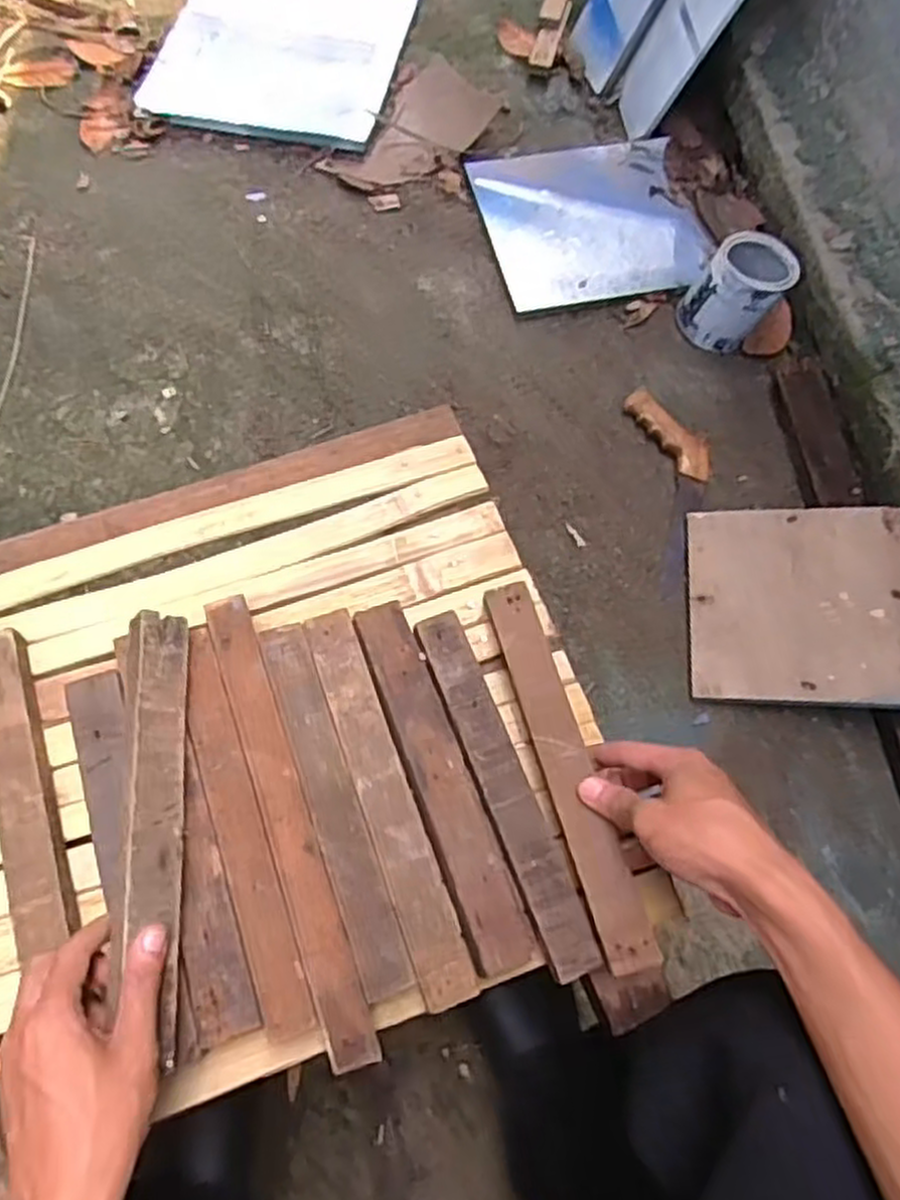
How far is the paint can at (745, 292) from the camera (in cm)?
112.0
